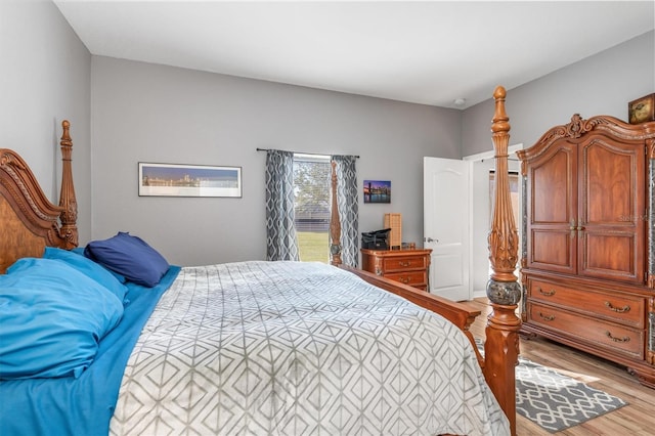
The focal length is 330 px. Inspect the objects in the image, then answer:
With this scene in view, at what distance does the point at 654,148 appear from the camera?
7.61ft

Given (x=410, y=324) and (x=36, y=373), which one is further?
(x=410, y=324)

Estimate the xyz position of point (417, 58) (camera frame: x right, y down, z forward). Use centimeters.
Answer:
(91, -161, 330)

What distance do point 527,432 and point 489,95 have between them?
3.86 metres

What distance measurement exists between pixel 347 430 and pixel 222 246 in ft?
9.31

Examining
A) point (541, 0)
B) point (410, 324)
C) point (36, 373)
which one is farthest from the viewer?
point (541, 0)

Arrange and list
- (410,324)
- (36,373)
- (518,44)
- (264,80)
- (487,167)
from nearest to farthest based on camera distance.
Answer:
(36,373)
(410,324)
(518,44)
(264,80)
(487,167)

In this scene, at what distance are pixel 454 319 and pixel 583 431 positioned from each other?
1176 mm

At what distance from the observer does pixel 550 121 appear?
364 cm

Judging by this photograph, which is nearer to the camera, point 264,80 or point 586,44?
point 586,44

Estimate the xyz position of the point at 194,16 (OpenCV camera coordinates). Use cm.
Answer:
(-104, -159, 257)

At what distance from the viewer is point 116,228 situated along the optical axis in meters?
3.29

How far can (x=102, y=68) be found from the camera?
10.6 ft

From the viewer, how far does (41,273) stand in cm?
127

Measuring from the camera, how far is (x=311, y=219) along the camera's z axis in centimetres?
421

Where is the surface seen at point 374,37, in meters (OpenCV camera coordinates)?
(0.41, -1.60, 2.90)

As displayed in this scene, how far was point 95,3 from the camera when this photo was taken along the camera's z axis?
243cm

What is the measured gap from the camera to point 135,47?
10.0 feet

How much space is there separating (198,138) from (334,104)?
172 cm

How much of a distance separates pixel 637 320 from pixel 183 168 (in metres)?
4.18

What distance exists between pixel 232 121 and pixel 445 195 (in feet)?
9.75

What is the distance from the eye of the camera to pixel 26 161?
2.09 metres

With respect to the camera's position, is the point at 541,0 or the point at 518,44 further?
the point at 518,44
